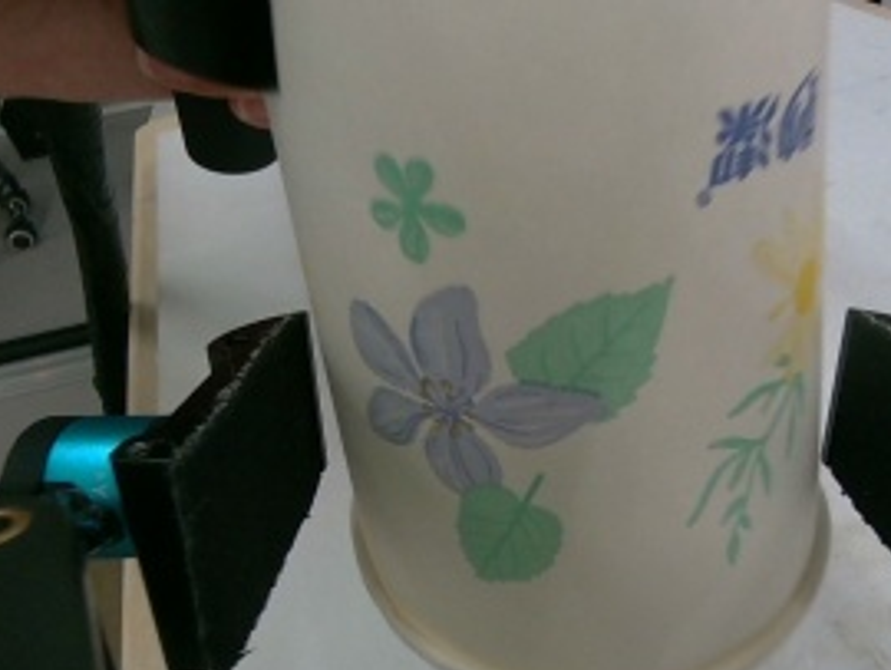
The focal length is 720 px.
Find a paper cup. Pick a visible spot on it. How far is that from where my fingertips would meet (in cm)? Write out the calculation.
Where the fingertips would meet: at (573, 437), depth ≈ 11.2 cm
Paper cup: at (556, 156), depth ≈ 6.3 cm
Forward = object depth − fingertip depth = 6.3 − 11.2 = -4.9 cm
Right of the fingertips ≈ -0.5 cm
Down from the fingertips ≈ -2.8 cm
Distance = √(forward² + right² + down²) = √((-4.9)² + (-0.5)² + (-2.8)²) = 5.7 cm
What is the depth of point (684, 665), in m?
0.090
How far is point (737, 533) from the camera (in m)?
0.084
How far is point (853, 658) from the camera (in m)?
0.173
